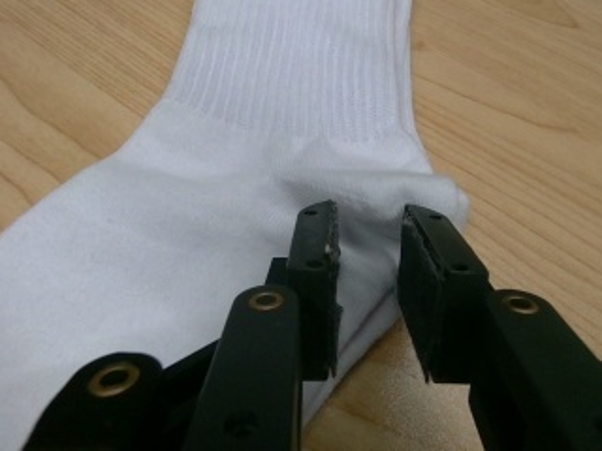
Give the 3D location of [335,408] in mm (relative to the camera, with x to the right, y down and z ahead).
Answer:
(8, 44, 97)

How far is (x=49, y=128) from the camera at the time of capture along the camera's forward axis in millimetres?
129

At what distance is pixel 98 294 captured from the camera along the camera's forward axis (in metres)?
0.091

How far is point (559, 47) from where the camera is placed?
0.532ft

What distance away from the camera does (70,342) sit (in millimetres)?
87

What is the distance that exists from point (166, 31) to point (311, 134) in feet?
0.249

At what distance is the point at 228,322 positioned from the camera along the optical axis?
0.209 ft

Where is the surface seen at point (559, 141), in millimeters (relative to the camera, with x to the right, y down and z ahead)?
(93, -30, 139)

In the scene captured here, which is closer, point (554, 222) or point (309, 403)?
point (309, 403)

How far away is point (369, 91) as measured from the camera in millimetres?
129

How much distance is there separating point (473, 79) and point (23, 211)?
6.03 inches

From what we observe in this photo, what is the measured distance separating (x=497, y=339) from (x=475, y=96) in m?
0.113

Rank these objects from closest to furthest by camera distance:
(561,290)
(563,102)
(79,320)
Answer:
(79,320)
(561,290)
(563,102)

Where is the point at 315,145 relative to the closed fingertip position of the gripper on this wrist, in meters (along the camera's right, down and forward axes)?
(-0.014, -0.029, 0.003)

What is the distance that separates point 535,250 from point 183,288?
100 millimetres

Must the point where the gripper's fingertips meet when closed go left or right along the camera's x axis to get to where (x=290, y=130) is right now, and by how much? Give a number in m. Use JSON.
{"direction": "left", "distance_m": 0.021}

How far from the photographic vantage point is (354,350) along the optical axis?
0.314ft

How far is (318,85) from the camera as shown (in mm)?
130

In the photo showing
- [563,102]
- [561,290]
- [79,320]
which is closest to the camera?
[79,320]

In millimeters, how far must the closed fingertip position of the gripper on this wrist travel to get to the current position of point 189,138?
57

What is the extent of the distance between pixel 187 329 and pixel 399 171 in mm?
64

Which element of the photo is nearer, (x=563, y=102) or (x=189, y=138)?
(x=189, y=138)

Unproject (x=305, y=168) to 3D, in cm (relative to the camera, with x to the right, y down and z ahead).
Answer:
(0.1, -1.5, 10.6)

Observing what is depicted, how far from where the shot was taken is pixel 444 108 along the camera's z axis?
0.468 feet

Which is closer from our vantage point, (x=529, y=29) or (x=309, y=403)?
(x=309, y=403)

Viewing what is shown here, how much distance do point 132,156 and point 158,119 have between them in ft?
0.056

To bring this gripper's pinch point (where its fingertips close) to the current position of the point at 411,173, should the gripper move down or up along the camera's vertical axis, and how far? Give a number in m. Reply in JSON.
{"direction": "up", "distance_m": 0.020}
